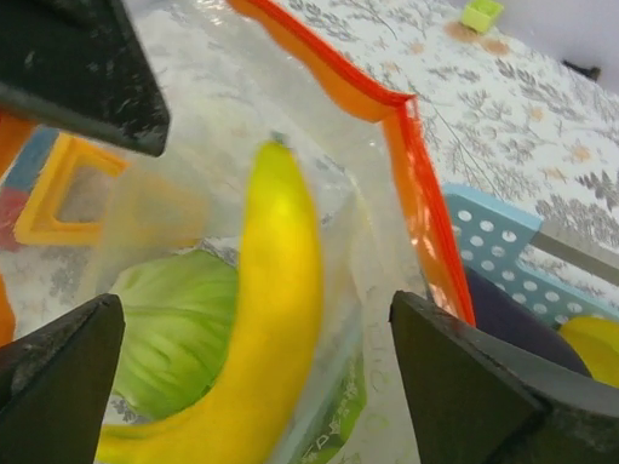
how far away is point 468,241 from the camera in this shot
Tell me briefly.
About 36.0 centimeters.
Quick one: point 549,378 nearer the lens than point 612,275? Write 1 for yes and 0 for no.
1
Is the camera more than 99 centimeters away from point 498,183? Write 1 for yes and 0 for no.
0
